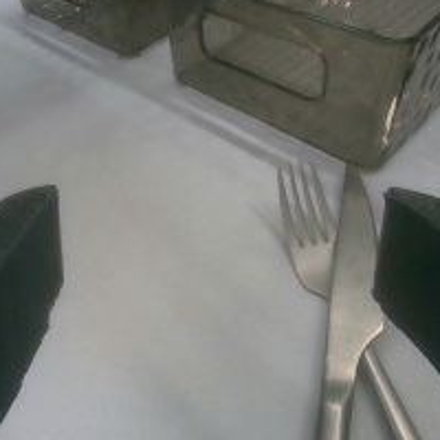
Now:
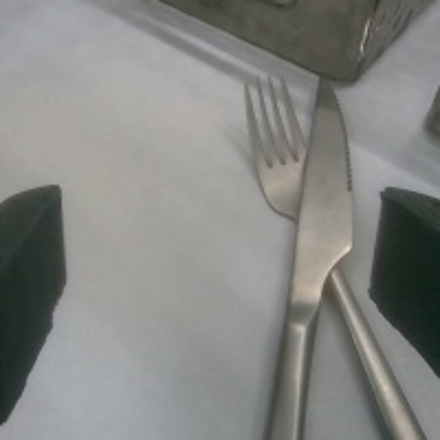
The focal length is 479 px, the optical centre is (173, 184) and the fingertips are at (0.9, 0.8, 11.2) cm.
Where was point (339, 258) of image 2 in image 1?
[372, 338]
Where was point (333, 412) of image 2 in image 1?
out of view
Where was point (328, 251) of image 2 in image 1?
[361, 331]
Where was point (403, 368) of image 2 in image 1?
out of view
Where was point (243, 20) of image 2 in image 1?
[272, 109]
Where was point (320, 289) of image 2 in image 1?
[354, 368]
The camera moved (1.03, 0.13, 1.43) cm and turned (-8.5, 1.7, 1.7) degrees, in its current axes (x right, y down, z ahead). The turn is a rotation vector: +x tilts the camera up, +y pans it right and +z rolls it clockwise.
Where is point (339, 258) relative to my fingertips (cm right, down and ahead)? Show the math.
Same point in image 1: (372, 338)
Lens distortion: small
With the camera's turn undone = (372, 338) rotated by (8.5, -1.7, -1.7) degrees = (352, 256)
Disparity in x = 352 − 339 = 13 px
Pixels from centre = 352 − 173 = 179 px
Depth = (focal length × move right − pixels from centre × move ahead) ÷ disparity = (479 × 1.03 − 179 × 1.43) ÷ 13 = (493.37 − 255.97) ÷ 13 = 237.4 ÷ 13 = 18.3 cm
Right of the camera = (x − centre x) × depth ÷ focal length = (339 − 173) × 18.3 ÷ 479 = 6.3 cm
Down from the camera = (y − centre y) × depth ÷ focal length = (258 − 184) × 18.3 ÷ 479 = 2.8 cm
Offset = (right, down, depth) − fingertips = (6.3, 2.8, 18.3) − (0.9, 0.8, 11.2) = (5.4, 2.0, 7.1) cm
Would the fingertips close on that exact spot? no
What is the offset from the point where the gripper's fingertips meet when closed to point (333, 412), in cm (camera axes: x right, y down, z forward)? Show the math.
Same point in image 1: out of view, so can't triangulate
Depth by eye ≈ 15.2 cm
Right of the camera = (x − centre x) × depth ÷ focal length = (333 − 173) × 15.2 ÷ 479 = 5.1 cm
Down from the camera = (y − centre y) × depth ÷ focal length = (412 − 184) × 15.2 ÷ 479 = 7.2 cm
Offset = (right, down, depth) − fingertips = (5.1, 7.2, 15.2) − (0.9, 0.8, 11.2) = (4.2, 6.4, 4.0) cm
Would the fingertips close on that exact spot? no
